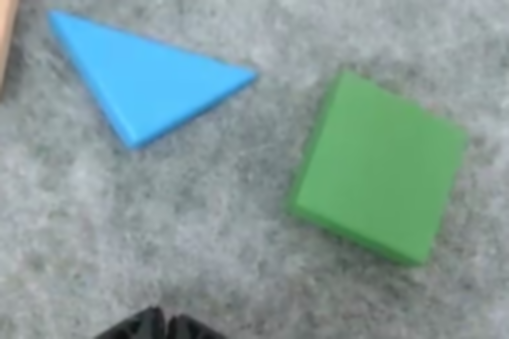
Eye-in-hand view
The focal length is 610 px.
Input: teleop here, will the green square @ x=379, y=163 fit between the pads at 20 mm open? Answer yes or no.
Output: no
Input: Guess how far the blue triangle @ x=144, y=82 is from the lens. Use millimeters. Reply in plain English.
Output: 136 mm from the camera.
